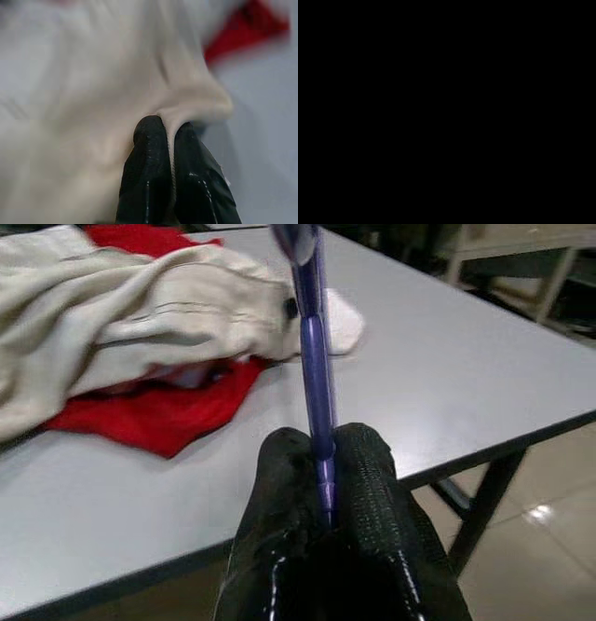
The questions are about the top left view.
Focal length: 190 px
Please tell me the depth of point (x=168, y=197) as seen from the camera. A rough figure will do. The distance from the camera to point (x=168, y=197) comes out to 6cm.
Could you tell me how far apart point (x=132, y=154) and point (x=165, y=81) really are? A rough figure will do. Measured point to point, point (x=132, y=154) and point (x=165, y=81) are 6cm apart.
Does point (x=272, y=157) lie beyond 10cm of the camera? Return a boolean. true
